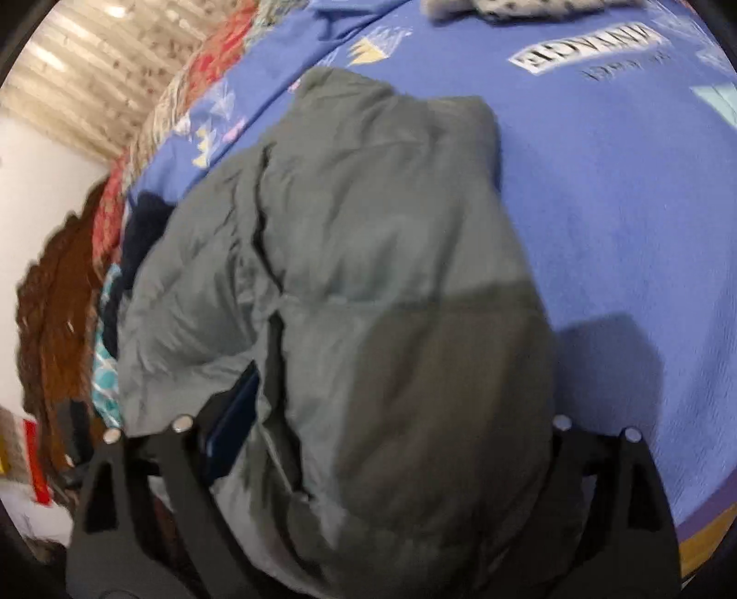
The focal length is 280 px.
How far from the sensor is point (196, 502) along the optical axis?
4.1 cm

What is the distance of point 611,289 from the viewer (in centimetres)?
7.9

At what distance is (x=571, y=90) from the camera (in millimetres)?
100

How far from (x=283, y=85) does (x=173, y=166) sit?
394 mm

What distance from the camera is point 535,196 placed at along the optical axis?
10.7cm

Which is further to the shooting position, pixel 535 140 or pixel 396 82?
pixel 396 82

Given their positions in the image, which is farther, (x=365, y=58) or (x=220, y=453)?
(x=365, y=58)

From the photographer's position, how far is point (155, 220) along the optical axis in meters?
0.529

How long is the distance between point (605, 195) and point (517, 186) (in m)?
0.044

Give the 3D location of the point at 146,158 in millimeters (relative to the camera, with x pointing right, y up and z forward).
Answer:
(-701, 411, 596)

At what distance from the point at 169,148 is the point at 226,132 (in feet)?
0.823

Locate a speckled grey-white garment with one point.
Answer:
(515, 9)

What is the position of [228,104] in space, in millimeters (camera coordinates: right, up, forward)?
(-312, 406, 458)

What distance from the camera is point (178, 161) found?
0.543 metres

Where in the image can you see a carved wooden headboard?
[55,314]

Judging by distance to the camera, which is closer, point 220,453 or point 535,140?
point 220,453

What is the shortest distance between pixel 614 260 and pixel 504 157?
75mm

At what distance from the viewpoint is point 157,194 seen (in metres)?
0.601

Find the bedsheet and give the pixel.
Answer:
[621,230]

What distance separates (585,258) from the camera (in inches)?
3.47
